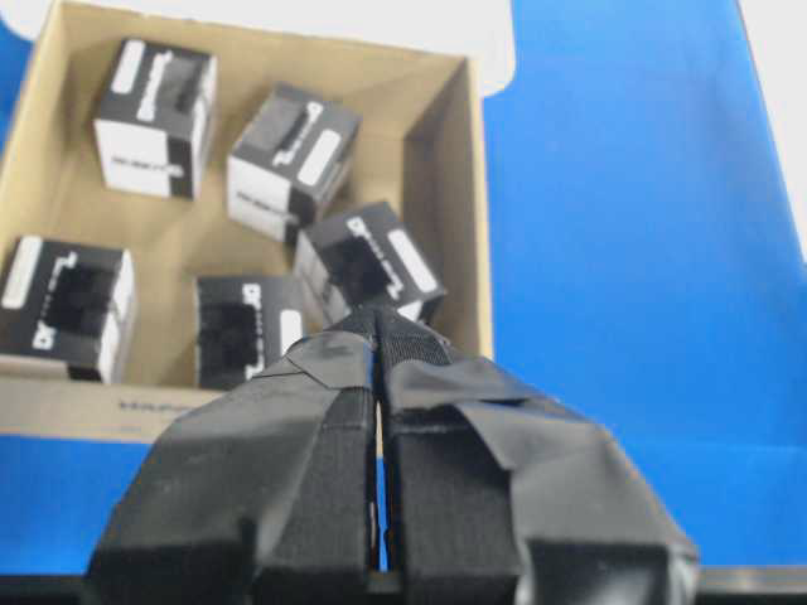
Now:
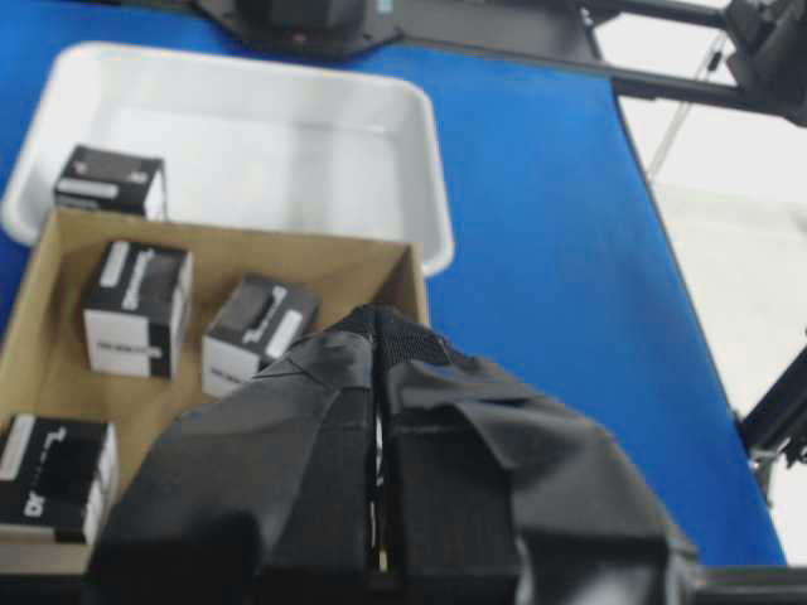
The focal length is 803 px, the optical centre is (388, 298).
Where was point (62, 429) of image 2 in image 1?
[72, 254]
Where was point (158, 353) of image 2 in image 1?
[178, 172]
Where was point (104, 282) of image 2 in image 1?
[116, 88]
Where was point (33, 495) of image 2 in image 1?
[42, 327]
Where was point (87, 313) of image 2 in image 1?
[98, 123]
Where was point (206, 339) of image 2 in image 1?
[231, 159]
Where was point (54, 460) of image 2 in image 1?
[64, 289]
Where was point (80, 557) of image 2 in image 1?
[94, 396]
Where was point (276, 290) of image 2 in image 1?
[311, 106]
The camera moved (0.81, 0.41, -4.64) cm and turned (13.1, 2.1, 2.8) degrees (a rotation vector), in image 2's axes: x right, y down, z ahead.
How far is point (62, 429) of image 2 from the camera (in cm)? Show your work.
Match in image 1: (72, 254)
Lens distortion: small
Without the rotation = (72, 254) rotated by (-13.1, -2.1, -2.8) degrees = (35, 457)
Parallax in y = 457 - 429 = 28 px
Pixels from centre = 457 - 298 = 159 px
Depth = (focal length * move down - pixels from centre * move ahead) / parallax = (803 * 0.41 - 159 * (-4.64)) / 28 = (329.23 - (-737.76)) / 28 = 1066.99 / 28 = 38.1 cm
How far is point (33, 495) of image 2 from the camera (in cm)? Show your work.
Match in image 1: (42, 327)
Lens distortion: small
Without the rotation = (42, 327) rotated by (-13.1, -2.1, -2.8) degrees = (-1, 537)
Parallax in y = 537 - 495 = 42 px
Pixels from centre = 537 - 298 = 239 px
Depth = (focal length * move down - pixels from centre * move ahead) / parallax = (803 * 0.41 - 239 * (-4.64)) / 42 = (329.23 - (-1108.96)) / 42 = 1438.19 / 42 = 34.2 cm
